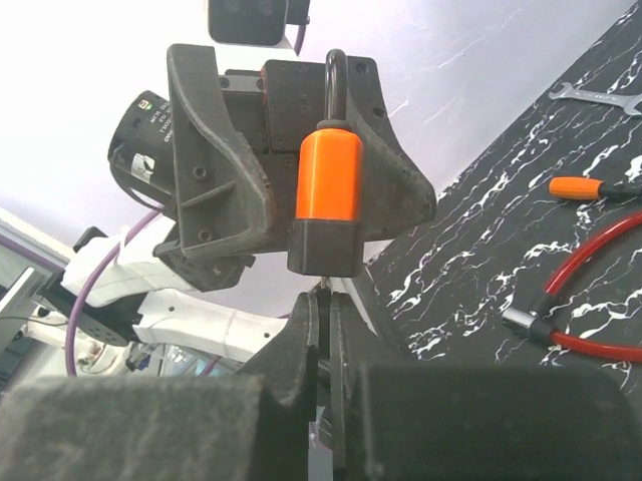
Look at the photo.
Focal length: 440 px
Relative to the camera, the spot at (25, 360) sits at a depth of 2431mm.
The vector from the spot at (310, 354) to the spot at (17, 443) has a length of 61mm.
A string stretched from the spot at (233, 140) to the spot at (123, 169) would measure 154mm.
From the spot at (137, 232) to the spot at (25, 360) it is 2576mm.
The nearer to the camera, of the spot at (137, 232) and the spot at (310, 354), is the spot at (310, 354).
